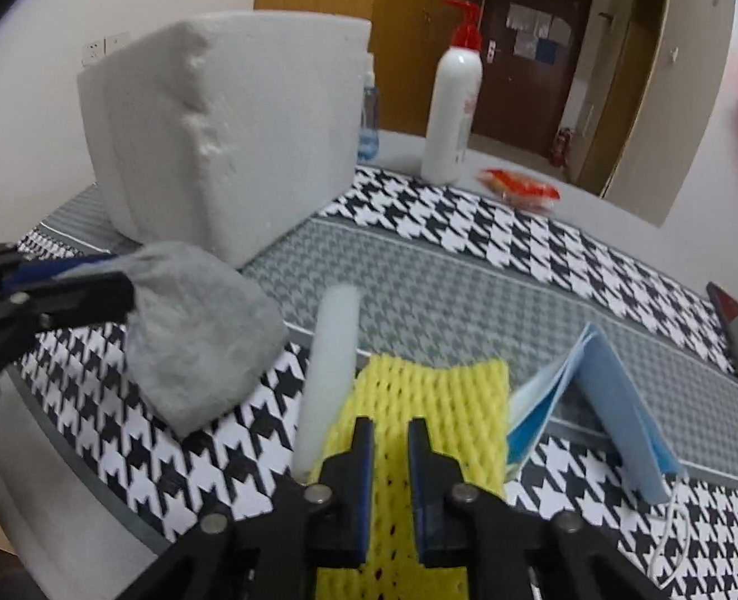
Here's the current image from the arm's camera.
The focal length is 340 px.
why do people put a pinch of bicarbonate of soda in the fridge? It helps absorb unpleasant smells.
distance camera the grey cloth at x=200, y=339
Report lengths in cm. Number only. 13.1
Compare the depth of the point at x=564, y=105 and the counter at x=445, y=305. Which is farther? point at x=564, y=105
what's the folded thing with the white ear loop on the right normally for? It's a face mask, worn over the nose and mouth to help block germs and dust.
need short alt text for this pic Robot grippers over a cluttered table with a houndstooth cloth
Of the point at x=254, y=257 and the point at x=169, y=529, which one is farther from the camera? point at x=254, y=257
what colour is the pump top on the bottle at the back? Red
